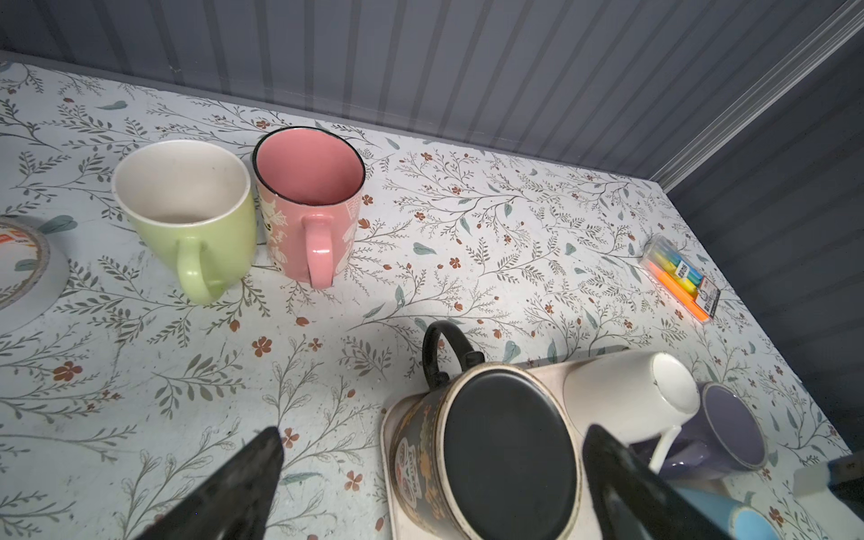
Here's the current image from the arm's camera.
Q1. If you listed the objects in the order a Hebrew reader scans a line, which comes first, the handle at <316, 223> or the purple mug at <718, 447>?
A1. the purple mug

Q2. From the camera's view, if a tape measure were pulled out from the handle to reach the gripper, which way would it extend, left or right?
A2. right

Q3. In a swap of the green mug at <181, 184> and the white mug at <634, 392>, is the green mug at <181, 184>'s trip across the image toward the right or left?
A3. right

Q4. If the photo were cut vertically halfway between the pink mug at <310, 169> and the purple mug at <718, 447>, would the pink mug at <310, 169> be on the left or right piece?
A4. left

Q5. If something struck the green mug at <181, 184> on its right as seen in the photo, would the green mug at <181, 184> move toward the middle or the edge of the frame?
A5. the edge

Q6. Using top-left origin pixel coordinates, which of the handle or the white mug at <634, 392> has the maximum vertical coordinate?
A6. the white mug

